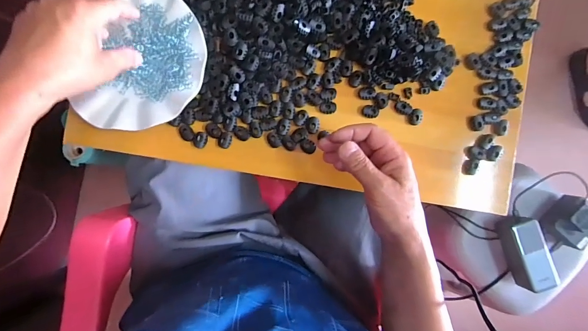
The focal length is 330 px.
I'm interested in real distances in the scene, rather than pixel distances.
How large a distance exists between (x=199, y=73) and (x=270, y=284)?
0.273 meters

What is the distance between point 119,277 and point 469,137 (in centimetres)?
52.0

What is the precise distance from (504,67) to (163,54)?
447mm

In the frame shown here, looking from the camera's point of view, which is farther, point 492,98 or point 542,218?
point 542,218

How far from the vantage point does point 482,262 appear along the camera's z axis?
0.658 meters

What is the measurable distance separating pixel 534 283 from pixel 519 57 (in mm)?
418

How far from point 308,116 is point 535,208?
52.8cm

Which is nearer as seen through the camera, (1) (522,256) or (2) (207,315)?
(2) (207,315)

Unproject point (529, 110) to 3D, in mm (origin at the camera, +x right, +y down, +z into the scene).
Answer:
(1162, -271, 1621)

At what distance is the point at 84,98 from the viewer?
1.343 feet

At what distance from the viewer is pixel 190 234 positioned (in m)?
0.478

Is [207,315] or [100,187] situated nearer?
[207,315]

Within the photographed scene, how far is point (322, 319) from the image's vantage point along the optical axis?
0.366 m

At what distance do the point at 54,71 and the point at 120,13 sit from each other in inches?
3.82

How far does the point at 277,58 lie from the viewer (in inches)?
16.74

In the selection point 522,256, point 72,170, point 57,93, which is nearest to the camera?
point 57,93

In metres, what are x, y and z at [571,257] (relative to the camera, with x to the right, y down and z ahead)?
(0.533, 0.176, 0.631)

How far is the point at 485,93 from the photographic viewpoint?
17.36 inches

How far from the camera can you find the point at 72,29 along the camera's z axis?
29.0 cm

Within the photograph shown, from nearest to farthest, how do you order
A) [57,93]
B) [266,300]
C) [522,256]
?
[57,93] → [266,300] → [522,256]

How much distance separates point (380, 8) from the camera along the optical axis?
0.432m

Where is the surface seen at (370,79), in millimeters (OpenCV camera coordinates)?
(101, -112, 431)

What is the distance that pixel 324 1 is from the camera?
0.423m
